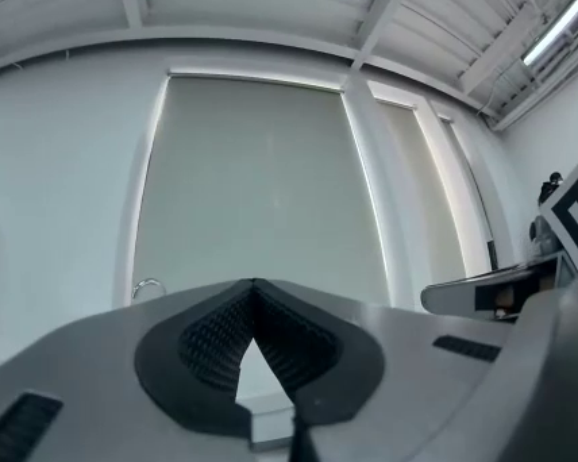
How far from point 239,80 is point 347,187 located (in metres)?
1.213

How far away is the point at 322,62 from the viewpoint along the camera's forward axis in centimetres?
143.0

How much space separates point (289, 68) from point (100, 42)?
63.29 inches

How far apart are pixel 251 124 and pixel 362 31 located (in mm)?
1338

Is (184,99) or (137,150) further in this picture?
(184,99)

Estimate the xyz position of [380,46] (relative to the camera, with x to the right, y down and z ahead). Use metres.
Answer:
(0.980, -1.692, 1.435)

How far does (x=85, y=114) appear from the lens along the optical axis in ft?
2.415

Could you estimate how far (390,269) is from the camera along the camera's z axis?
135.4cm

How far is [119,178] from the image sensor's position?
30.96 inches

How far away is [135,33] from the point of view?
773 mm

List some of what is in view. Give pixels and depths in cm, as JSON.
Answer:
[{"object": "big blind", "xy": [254, 177], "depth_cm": 121.2}]

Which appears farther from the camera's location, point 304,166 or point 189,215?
point 304,166

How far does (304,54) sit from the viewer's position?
139.0 cm

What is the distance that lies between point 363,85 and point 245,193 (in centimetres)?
149.9

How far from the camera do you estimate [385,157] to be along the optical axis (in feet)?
4.549

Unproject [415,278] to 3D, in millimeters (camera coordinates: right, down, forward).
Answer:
(791, 321, 1245)

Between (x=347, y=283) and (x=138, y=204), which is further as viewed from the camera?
(x=347, y=283)

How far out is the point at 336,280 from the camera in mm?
1258
